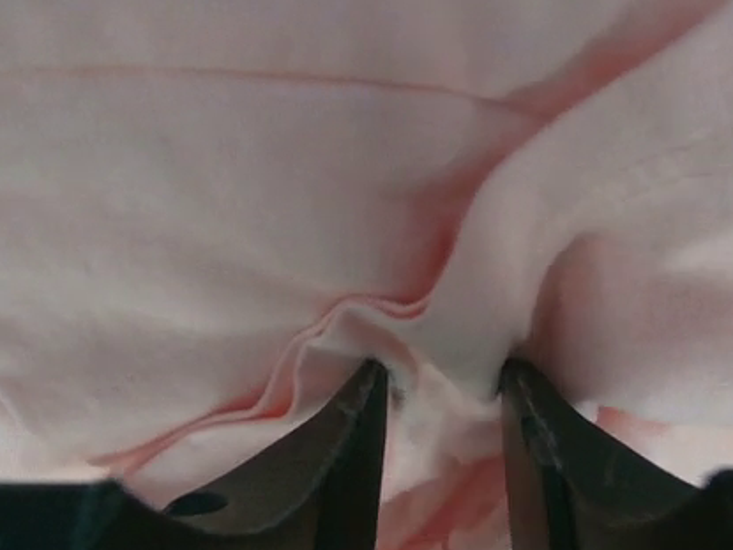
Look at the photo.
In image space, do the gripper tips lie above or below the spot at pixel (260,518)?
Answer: Above.
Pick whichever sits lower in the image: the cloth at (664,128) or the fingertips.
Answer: The fingertips.
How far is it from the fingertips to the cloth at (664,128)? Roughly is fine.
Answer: Roughly 7 cm.
